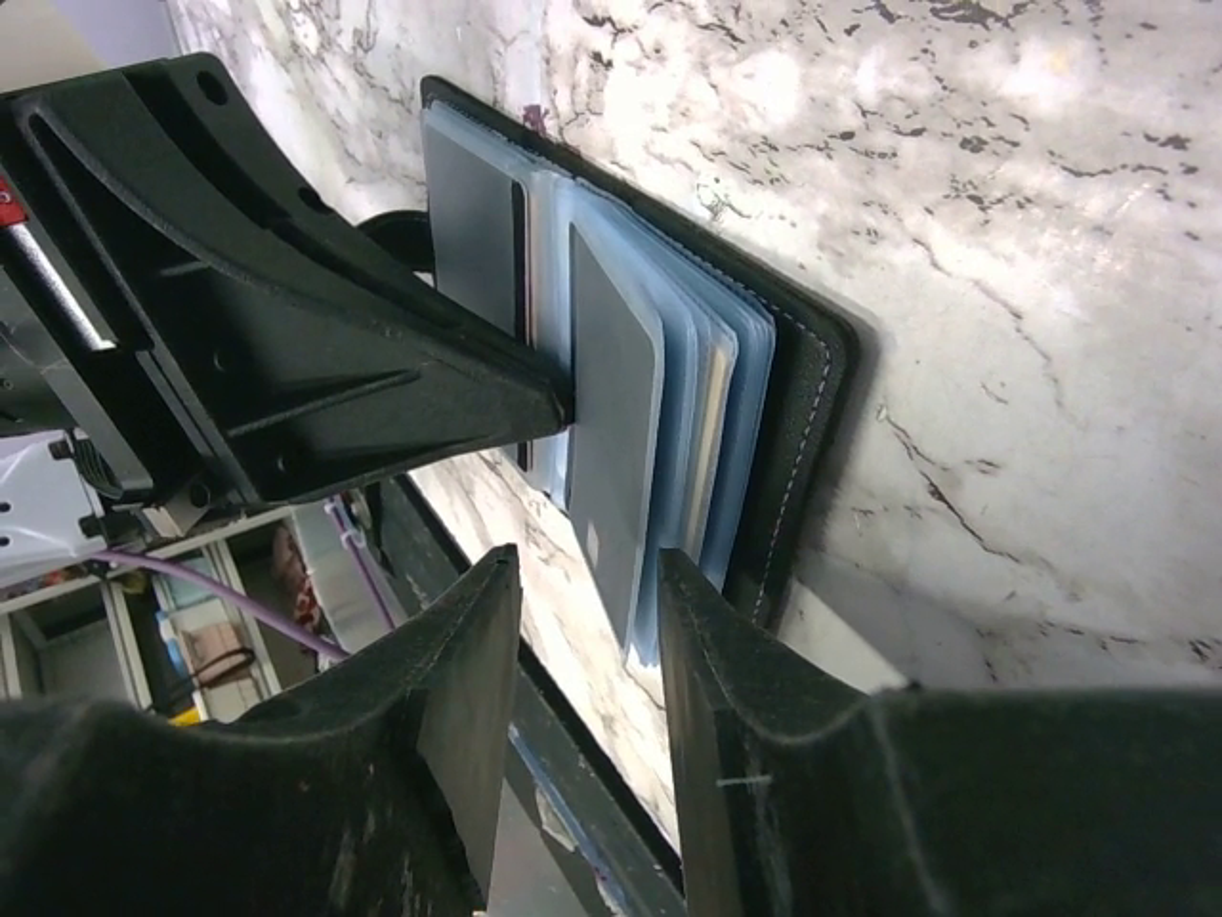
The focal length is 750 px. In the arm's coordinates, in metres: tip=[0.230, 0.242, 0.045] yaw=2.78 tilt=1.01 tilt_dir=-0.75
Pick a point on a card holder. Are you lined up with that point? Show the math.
Card holder: pixel (816, 354)
Going straight down, the gripper lands at: (640, 539)
Offset right in the picture ≈ 0.027 m
Offset up in the picture ≈ 0.047 m
Picture right, in the arm's axes = (cos(yaw), sin(yaw)) = (cos(2.78), sin(2.78)) = (-0.935, 0.354)
Picture up, in the arm's axes = (-sin(yaw), cos(yaw)) = (-0.354, -0.935)
Move = offset right * picture right + offset up * picture up = 0.027 * (-0.935, 0.354) + 0.047 * (-0.354, -0.935) = (-0.042, -0.034) m
Target = tip + move = (0.230, 0.242) + (-0.042, -0.034) = (0.188, 0.208) m
Length of the move = sqrt((-0.042)^2 + (-0.034)^2) = 0.054 m
Lined up (within 0.02 m)? 0.054 >= 0.02, so no
